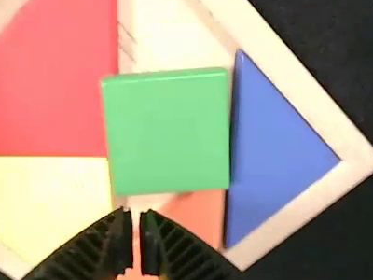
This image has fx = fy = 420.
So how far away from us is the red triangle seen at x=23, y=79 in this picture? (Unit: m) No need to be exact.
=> Roughly 0.13 metres.
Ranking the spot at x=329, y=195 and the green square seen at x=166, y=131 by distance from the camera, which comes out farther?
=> The spot at x=329, y=195 is farther.
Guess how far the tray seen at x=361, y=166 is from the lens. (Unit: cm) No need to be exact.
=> I'd say 14 centimetres.
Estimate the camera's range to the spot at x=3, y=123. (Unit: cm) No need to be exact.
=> Somewhere near 13 centimetres.
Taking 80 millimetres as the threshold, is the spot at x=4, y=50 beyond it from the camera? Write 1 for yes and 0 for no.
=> 1
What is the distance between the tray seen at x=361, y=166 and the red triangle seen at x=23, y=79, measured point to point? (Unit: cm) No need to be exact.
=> About 11 centimetres, straight-line.
